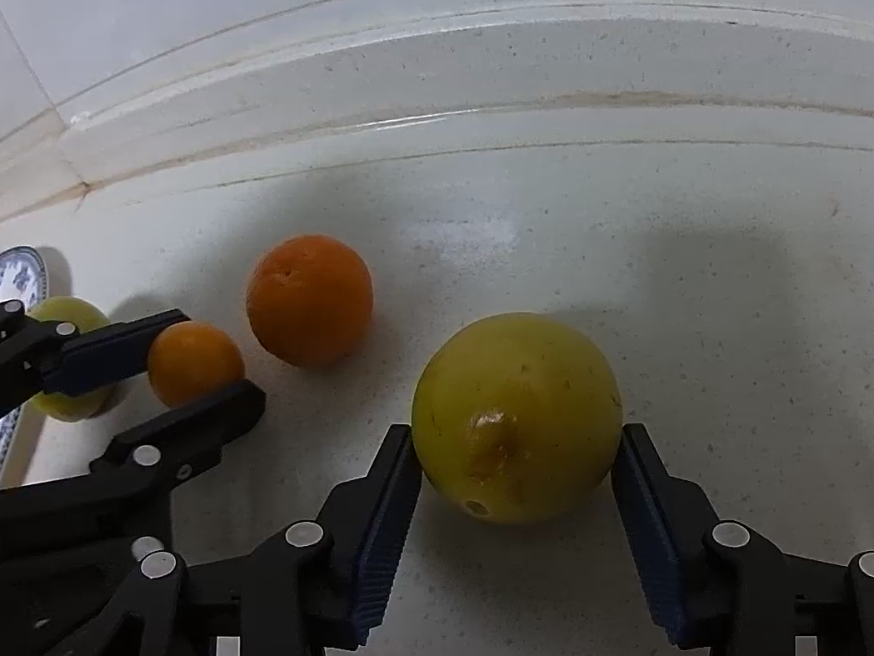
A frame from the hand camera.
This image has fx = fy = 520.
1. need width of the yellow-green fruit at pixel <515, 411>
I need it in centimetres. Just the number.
4.2
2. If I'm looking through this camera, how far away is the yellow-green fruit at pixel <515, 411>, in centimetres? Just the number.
8.9
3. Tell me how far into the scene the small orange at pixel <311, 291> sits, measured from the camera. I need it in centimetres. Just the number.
13.3
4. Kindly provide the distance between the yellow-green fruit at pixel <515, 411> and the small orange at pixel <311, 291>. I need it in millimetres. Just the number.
75
